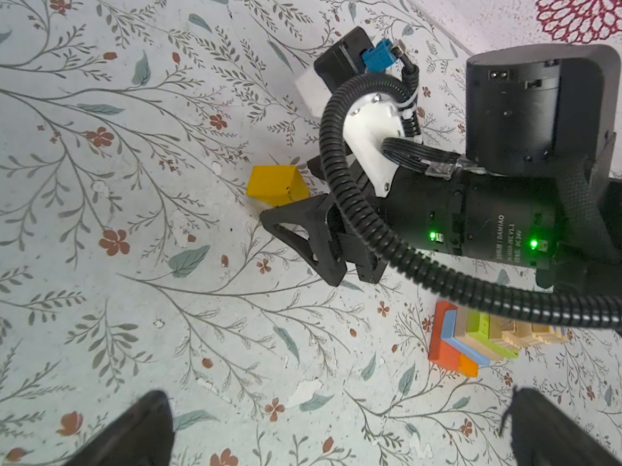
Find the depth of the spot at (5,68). Its depth is about 10.4 inches.
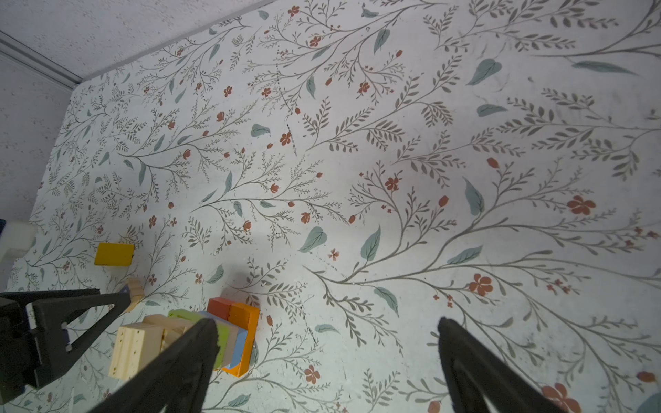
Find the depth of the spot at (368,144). Its depth is about 9.7 inches.
